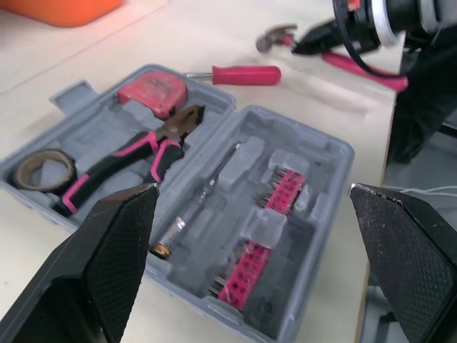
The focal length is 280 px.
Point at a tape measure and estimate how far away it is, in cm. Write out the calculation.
Position in the image: (153, 91)
Endpoints: (131, 82), (184, 103)
Span in pixels = sqrt((184 - 131)^2 + (103 - 82)^2) = 57 px
Physical span: about 6.1 cm
Distance = focal length * physical span / span in pixels = 280 * 6.1 / 57 = 30.0 cm
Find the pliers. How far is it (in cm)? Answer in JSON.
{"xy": [143, 153], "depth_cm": 24.3}
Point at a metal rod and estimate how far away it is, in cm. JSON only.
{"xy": [203, 197], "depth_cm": 22.5}
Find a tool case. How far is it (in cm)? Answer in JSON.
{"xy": [336, 153], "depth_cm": 27.5}
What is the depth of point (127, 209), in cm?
7.4
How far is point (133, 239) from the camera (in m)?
0.08
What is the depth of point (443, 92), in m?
0.85
